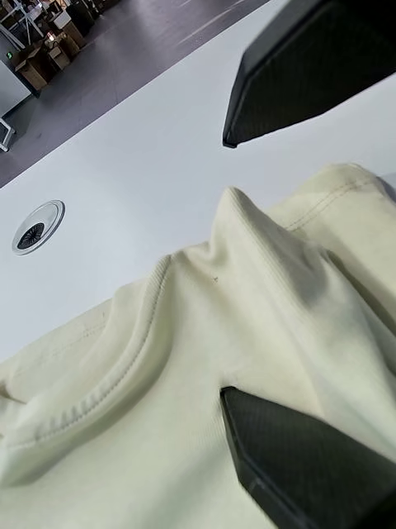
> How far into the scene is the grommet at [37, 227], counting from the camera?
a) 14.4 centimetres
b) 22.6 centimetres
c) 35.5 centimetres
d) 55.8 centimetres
b
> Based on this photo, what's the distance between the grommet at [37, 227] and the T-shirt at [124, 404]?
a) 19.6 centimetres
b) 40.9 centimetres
a
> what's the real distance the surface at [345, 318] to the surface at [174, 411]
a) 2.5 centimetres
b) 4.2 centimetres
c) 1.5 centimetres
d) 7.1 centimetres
d
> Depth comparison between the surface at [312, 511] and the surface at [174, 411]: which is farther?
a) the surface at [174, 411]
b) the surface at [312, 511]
a
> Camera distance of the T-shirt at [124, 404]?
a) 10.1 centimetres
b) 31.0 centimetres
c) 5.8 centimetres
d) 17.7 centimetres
a
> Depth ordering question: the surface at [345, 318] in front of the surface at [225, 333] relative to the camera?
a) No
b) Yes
b
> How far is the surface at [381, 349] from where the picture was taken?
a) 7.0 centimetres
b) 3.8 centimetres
a
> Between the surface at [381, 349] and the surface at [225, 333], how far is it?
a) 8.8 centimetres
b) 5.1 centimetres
b
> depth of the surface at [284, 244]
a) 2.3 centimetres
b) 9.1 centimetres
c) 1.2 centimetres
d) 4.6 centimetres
b
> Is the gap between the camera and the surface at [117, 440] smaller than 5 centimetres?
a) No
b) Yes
a
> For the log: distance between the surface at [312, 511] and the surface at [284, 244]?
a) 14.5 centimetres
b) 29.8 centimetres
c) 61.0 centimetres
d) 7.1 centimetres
d
